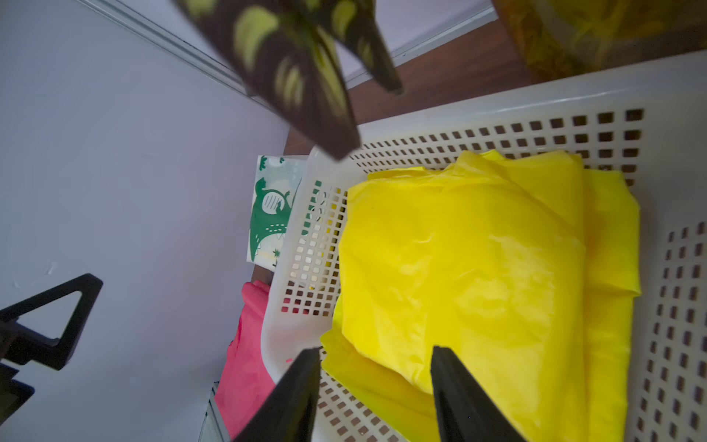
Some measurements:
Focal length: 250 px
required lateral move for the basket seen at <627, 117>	right
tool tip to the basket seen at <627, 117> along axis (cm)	7.5
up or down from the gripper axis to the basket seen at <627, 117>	up
